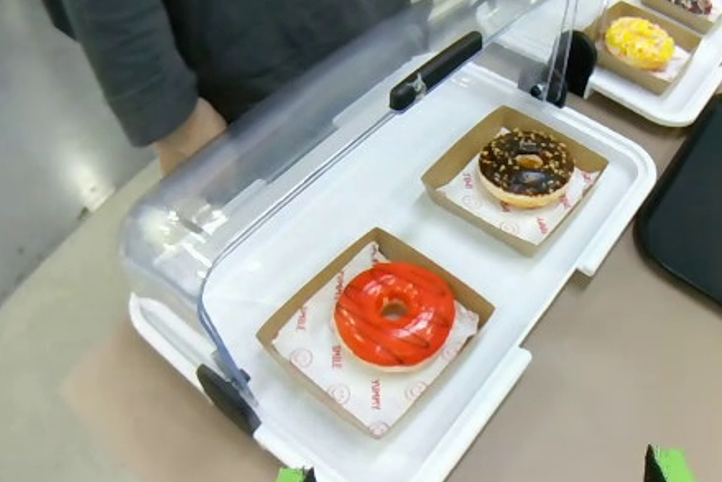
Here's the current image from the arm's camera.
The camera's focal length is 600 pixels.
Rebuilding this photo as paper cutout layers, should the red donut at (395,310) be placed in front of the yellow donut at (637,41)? yes
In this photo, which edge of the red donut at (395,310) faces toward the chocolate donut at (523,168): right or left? right
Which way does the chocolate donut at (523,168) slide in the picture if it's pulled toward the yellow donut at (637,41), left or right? right
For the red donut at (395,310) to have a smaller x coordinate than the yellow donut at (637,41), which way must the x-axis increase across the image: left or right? right
